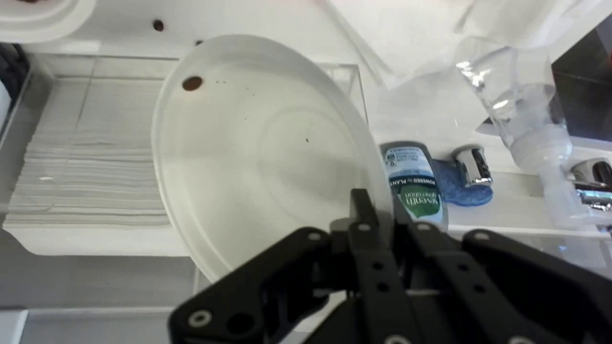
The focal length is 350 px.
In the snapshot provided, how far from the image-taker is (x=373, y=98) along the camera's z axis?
40.1 cm

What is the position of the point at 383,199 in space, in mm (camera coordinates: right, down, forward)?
(31, 11, 145)

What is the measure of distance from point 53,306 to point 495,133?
1.847 feet

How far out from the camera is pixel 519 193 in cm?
57.9

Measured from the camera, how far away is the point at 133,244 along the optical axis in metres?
0.315

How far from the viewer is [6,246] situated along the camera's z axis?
14.01 inches

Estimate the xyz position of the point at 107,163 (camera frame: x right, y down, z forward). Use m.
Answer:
(-0.177, -0.009, 0.310)

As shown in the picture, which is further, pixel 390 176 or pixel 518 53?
pixel 390 176

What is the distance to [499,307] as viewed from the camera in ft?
0.261

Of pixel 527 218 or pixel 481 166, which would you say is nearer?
pixel 481 166

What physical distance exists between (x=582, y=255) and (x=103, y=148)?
2.319ft

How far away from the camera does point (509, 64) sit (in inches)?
12.66

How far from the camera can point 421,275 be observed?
4.30 inches

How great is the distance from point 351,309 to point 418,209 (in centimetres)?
37.6

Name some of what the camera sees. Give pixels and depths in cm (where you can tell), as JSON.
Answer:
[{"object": "green-labeled bottle", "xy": [415, 186], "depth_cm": 45.7}, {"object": "tilted white bowl", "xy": [267, 157]}, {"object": "counter", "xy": [120, 28], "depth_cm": 30.1}]

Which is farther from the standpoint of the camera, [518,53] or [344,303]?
[518,53]

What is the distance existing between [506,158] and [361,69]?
1.078 ft

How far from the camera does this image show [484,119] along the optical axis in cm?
45.8
